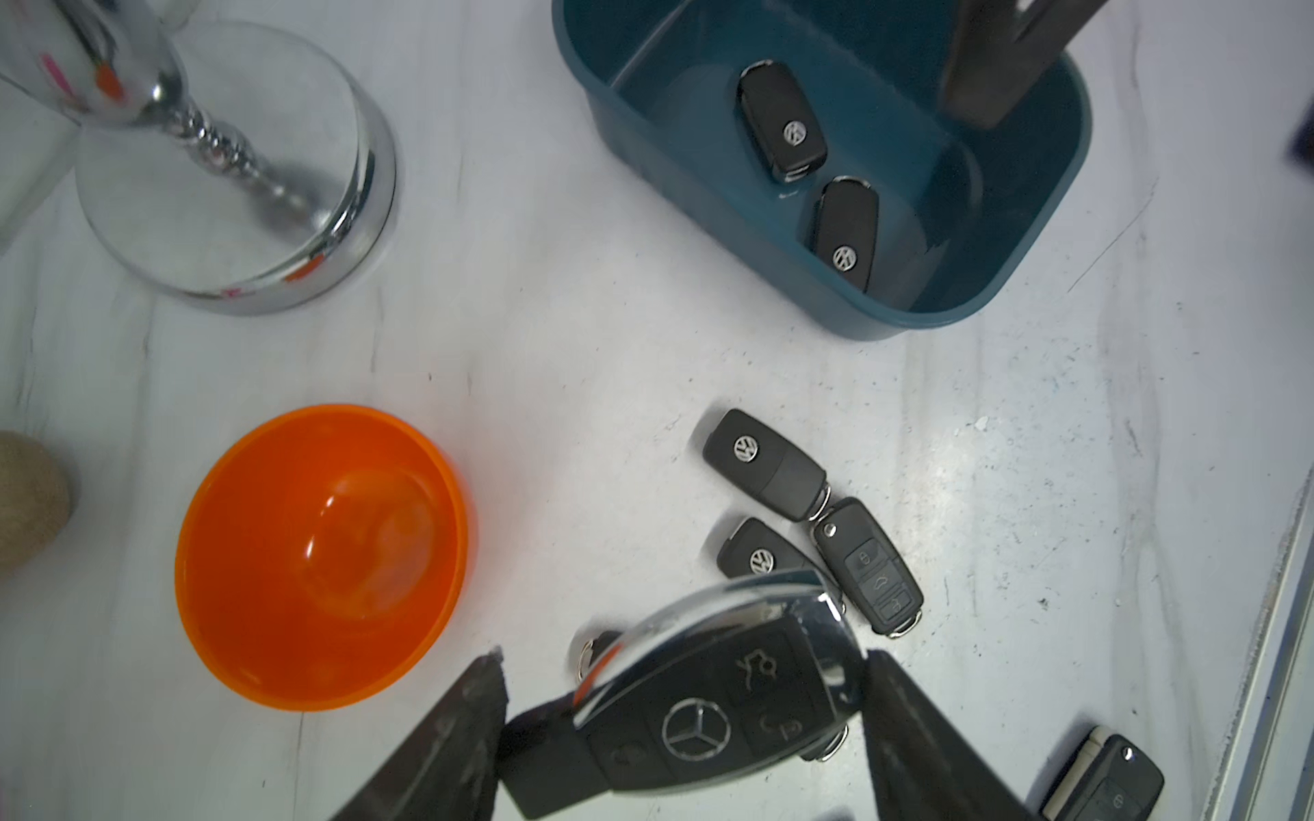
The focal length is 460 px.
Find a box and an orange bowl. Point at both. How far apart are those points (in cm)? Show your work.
Box: at (888, 313), depth ≈ 19.9 cm
Orange bowl: at (320, 555), depth ≈ 21.5 cm
Gap across the image ≈ 27.8 cm
Depth gap = 21.5 - 19.9 = 1.6 cm
Straight-line distance = sqrt(gap across the image^2 + depth gap^2) = sqrt(27.8^2 + 1.6^2) = 27.8 cm
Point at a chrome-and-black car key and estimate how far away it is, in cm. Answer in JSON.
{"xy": [717, 710], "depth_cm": 8.2}
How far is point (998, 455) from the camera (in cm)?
26.0
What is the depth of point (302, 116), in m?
0.240
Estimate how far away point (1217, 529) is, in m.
0.262
